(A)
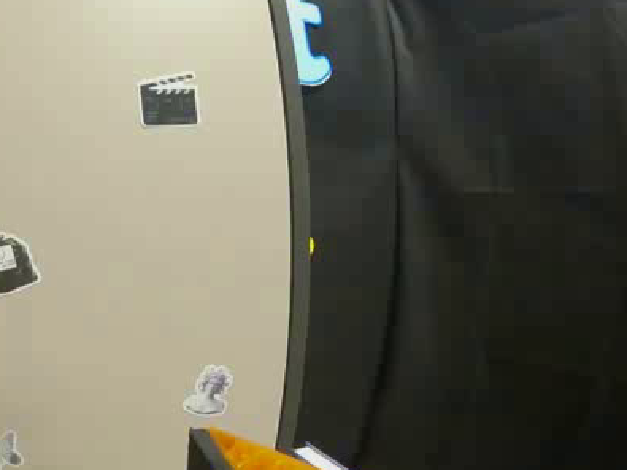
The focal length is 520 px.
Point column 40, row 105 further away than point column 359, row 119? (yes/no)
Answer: No.
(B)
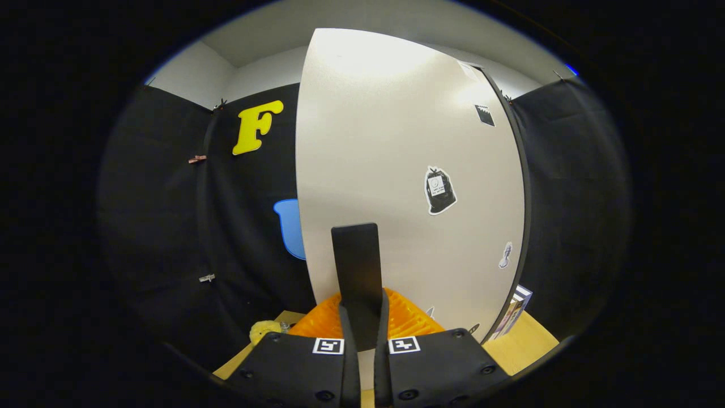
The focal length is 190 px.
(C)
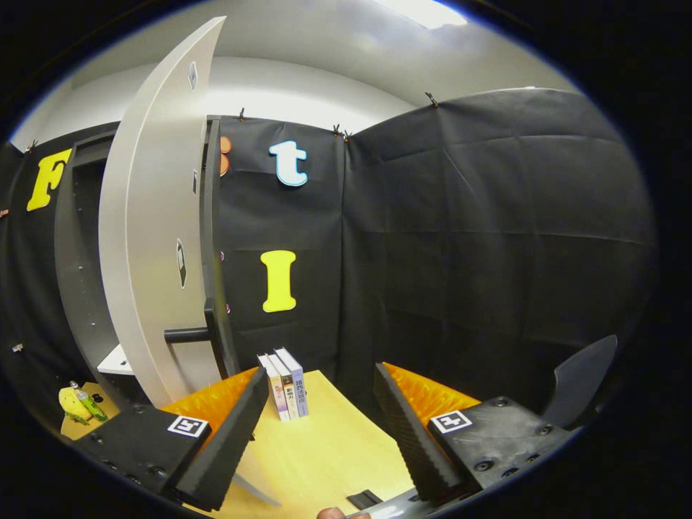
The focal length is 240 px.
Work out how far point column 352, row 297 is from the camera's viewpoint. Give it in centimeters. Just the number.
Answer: 104.6
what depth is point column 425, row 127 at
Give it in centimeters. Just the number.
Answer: 70.7
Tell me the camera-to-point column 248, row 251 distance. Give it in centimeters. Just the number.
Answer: 85.7
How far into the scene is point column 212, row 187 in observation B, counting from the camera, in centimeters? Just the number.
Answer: 65.1
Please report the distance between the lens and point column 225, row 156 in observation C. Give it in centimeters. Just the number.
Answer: 77.1
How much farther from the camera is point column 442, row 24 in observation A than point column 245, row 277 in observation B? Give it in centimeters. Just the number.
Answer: 32.5
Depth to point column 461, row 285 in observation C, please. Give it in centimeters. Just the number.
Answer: 68.9
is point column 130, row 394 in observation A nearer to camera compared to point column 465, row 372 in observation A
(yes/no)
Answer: Yes.
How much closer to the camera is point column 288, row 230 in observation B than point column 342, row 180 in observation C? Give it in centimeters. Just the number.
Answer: 35.3
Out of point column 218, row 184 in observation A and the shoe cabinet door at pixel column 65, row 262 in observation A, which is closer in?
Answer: shoe cabinet door at pixel column 65, row 262 in observation A
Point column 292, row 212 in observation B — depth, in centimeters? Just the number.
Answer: 69.2
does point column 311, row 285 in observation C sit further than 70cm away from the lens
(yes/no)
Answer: Yes.
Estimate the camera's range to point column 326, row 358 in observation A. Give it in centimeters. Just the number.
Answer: 107.9
